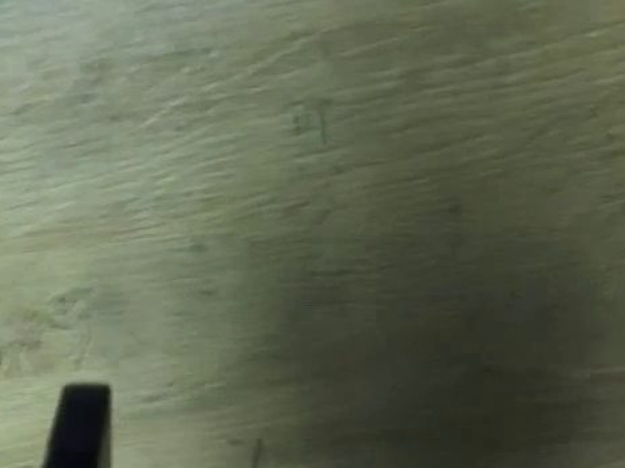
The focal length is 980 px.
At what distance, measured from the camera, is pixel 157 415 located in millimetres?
361

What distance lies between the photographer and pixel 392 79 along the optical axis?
0.335 m

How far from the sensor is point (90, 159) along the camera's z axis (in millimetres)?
331

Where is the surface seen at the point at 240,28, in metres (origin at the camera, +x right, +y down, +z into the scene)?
(-0.024, -0.066, 0.325)

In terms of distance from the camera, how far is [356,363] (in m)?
0.363

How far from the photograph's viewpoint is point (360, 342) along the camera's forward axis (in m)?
0.361

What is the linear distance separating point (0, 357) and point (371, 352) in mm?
136

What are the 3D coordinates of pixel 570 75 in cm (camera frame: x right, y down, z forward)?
(8.2, -5.0, 34.1)

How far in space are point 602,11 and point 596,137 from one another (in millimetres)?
40

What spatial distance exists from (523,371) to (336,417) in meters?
0.070

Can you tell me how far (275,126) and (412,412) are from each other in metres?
0.120

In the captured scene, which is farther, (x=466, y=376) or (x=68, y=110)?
(x=466, y=376)

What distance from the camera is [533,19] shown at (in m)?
0.335

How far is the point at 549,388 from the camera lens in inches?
14.69

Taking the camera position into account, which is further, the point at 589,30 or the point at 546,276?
the point at 546,276

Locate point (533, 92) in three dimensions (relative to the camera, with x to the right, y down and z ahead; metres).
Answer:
(0.070, -0.045, 0.341)

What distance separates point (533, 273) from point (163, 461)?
0.151 m

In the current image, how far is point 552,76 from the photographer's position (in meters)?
0.340

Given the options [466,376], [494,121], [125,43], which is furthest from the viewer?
[466,376]

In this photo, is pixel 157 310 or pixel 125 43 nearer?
pixel 125 43

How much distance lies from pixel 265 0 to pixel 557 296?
14.5 centimetres

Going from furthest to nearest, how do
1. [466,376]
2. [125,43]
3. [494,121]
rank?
1. [466,376]
2. [494,121]
3. [125,43]

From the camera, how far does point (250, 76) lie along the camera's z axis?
329 mm
